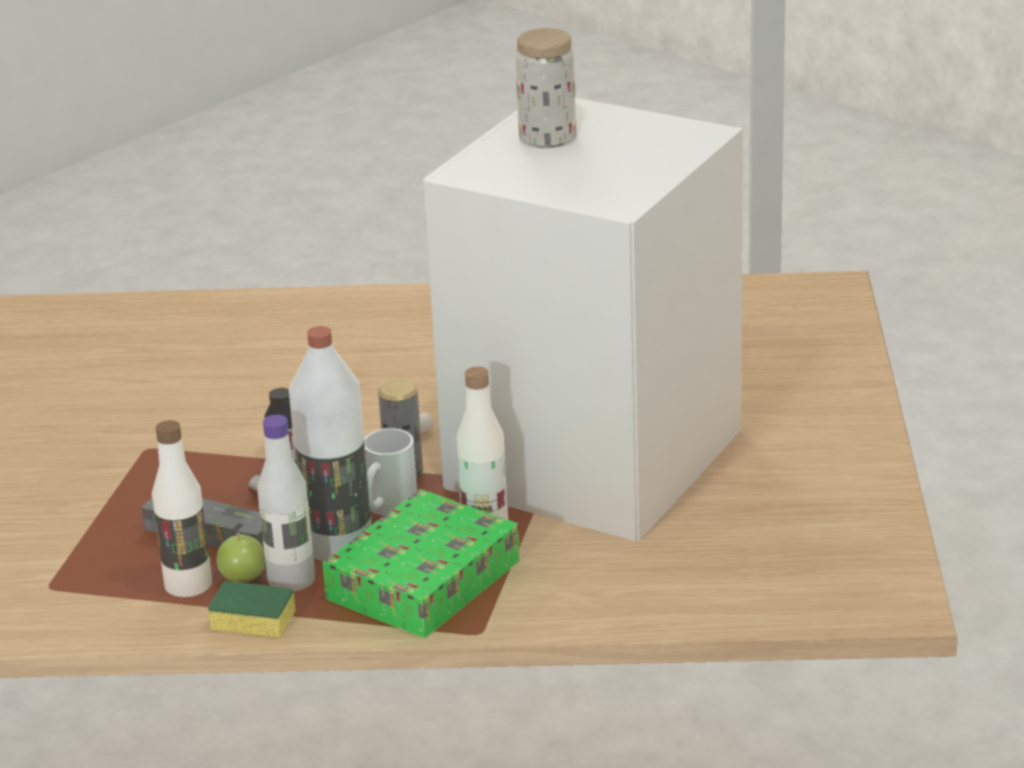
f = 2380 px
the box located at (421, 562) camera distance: 2.93m
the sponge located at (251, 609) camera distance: 2.90m
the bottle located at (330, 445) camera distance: 2.96m
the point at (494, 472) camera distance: 3.03m
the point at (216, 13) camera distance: 6.17m
